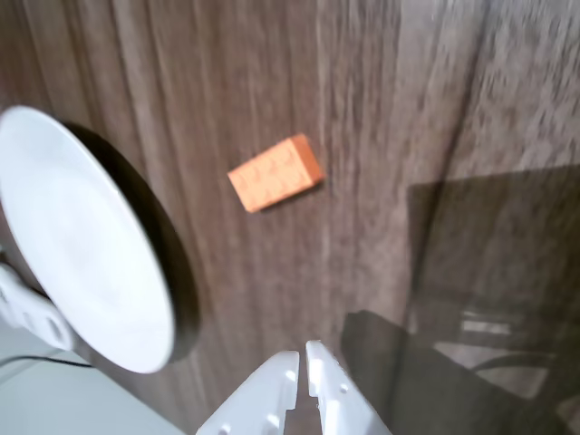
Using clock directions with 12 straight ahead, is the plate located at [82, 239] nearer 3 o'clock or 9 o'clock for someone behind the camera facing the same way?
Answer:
9 o'clock
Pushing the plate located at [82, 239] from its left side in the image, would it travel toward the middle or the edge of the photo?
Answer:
The middle
